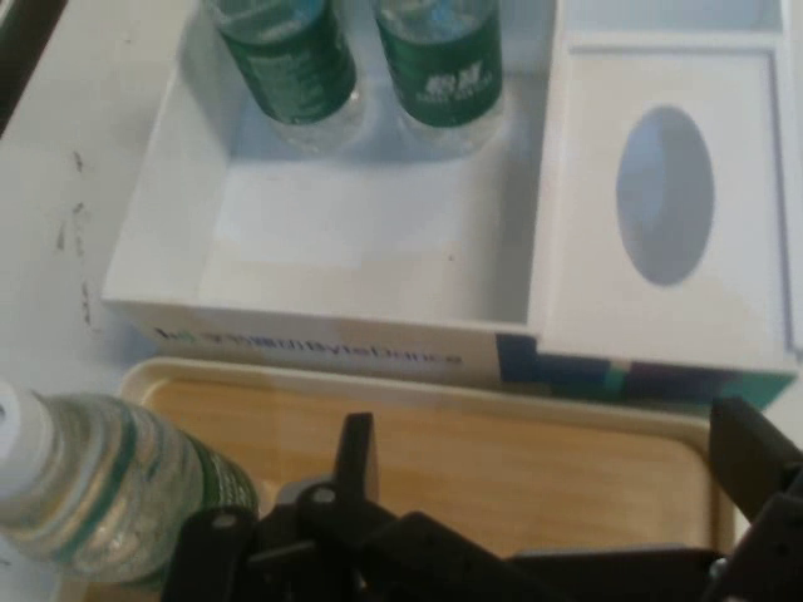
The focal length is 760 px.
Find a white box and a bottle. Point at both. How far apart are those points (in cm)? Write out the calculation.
White box: pixel (380, 257), depth ≈ 41.9 cm
Bottle: pixel (289, 47), depth ≈ 37.2 cm
Gap in the image plane ≈ 10.9 cm
Depth gap = 41.9 − 37.2 = 4.7 cm
Straight-line distance = √(gap in the image plane² + depth gap²) = √(10.9² + 4.7²) = 11.9 cm
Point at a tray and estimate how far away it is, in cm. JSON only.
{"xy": [525, 473], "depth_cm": 36.0}
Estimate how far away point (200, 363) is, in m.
0.39
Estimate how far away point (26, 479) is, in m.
0.21
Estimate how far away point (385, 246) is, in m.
0.42
